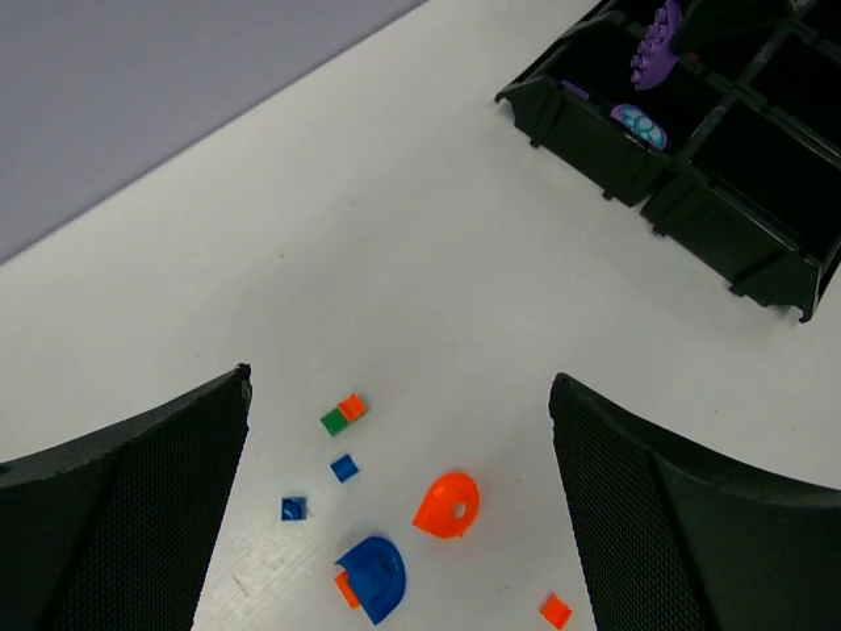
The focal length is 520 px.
Not the length, the width: how wide is the orange rounded lego at <448, 512>? -> About 1.5 in.
Can you tell how far the small orange brick at <556, 611> is from the camera? -> About 14.2 in.
How far does the camera sit from the purple lego brick at <655, 59>? -> About 16.2 in.
what is distance of the orange rounded lego at <448, 512> to the camera -> About 14.6 in.
